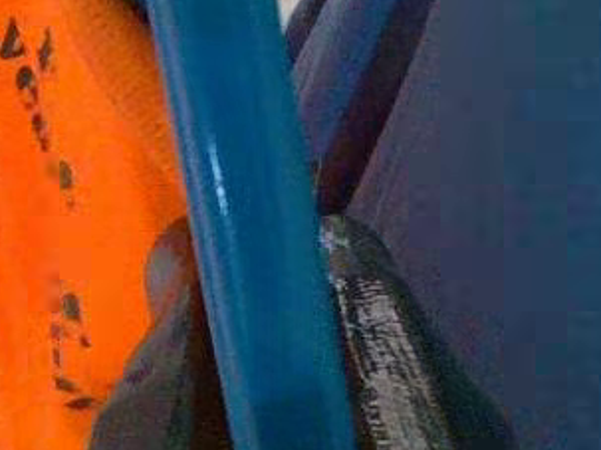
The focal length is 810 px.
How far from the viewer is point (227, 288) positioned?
5.9 cm

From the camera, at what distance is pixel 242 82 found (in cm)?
5.9

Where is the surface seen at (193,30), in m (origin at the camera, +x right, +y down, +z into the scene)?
(-0.008, -0.015, 0.059)

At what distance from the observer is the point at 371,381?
0.067 meters

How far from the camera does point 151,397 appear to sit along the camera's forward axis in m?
0.067

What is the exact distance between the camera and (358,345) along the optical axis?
0.227 ft

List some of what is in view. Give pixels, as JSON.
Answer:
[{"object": "blue hanger", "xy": [219, 139]}]

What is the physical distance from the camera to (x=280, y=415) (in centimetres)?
5.9

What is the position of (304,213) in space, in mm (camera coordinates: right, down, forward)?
(0, -1, 60)

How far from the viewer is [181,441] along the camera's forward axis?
0.202 feet

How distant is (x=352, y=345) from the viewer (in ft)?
0.227
